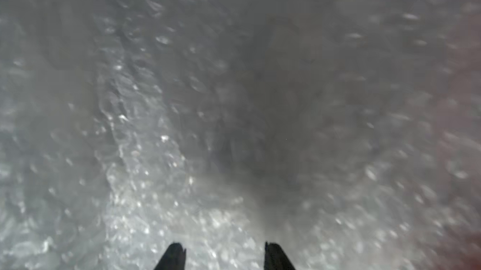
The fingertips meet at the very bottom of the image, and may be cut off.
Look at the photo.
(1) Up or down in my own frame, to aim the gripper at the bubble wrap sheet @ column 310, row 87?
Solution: Up.
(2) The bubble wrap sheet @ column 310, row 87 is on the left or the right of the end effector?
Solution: Right.
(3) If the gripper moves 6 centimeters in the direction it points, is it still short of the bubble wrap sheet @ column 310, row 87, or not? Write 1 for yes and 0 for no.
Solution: 0
